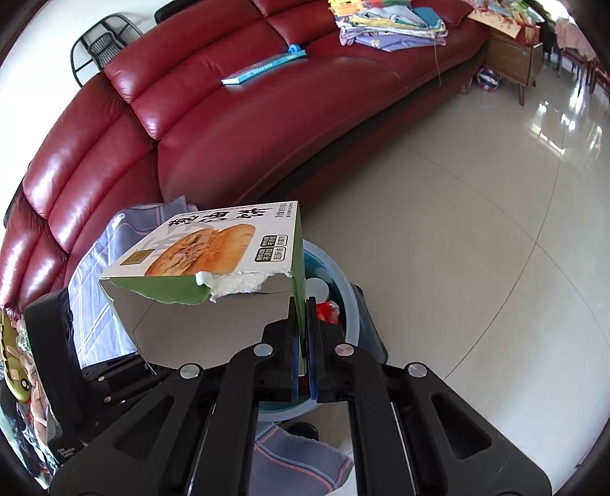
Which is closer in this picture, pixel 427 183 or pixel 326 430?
pixel 326 430

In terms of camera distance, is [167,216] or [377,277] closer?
[167,216]

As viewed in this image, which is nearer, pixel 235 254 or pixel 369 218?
pixel 235 254

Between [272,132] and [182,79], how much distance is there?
0.612 metres

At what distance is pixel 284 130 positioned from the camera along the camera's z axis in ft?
1.562

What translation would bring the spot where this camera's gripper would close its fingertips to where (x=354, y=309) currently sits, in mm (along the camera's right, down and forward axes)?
(53, 28, 99)

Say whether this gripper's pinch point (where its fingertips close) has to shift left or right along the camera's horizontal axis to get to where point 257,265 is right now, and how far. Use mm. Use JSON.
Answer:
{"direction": "left", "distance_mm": 19}

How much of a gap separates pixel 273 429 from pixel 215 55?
3.914 ft

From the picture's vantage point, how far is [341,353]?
0.251ft

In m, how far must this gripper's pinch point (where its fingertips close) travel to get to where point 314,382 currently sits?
0.060

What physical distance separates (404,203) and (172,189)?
69.6cm

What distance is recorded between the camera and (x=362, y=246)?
0.716 meters

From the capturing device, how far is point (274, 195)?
0.570 meters

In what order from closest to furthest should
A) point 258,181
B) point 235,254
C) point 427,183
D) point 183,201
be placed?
point 235,254
point 183,201
point 258,181
point 427,183

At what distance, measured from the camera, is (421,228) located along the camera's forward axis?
0.674 metres

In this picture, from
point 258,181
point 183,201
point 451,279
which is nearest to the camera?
point 183,201

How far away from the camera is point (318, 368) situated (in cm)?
7.4

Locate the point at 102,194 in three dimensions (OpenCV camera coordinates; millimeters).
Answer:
(-829, -217, 700)

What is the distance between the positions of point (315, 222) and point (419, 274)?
0.386 metres

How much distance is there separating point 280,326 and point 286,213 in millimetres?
73

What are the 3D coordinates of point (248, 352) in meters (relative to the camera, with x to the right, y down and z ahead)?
(-0.019, 0.037, 0.076)

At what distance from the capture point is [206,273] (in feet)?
0.293

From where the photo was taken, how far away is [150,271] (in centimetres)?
9.5

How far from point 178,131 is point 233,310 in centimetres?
77.7

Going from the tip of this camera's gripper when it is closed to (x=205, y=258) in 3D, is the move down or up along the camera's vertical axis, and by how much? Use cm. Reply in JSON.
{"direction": "up", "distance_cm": 3.1}

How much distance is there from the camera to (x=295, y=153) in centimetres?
50.1

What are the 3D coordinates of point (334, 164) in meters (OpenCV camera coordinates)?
(0.091, -0.229, 0.627)
